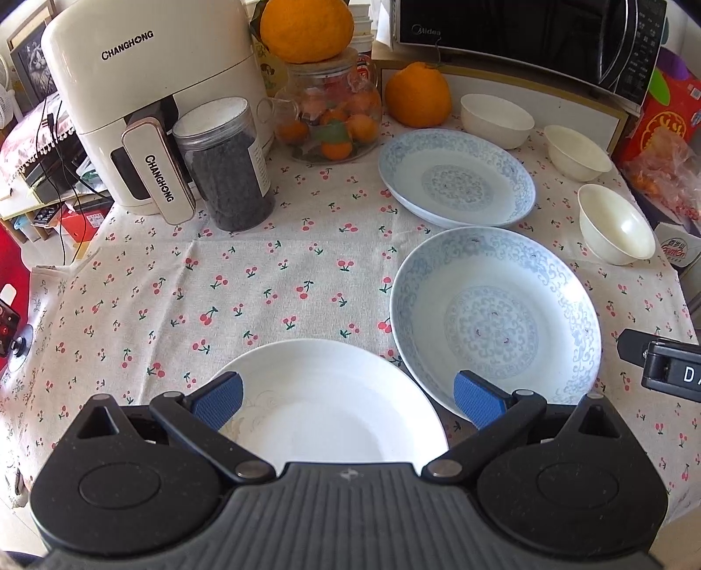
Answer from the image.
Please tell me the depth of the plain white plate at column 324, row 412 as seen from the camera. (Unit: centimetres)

It's roughly 21.8 cm from the lens.

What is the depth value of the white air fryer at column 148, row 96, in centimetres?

That's 22.1 cm.

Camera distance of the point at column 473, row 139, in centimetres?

I'd say 35.8 cm.

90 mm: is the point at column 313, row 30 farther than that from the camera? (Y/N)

Y.

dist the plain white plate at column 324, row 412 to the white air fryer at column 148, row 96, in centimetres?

Looks like 32.0 cm.

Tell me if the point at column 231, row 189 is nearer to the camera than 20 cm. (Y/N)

N.

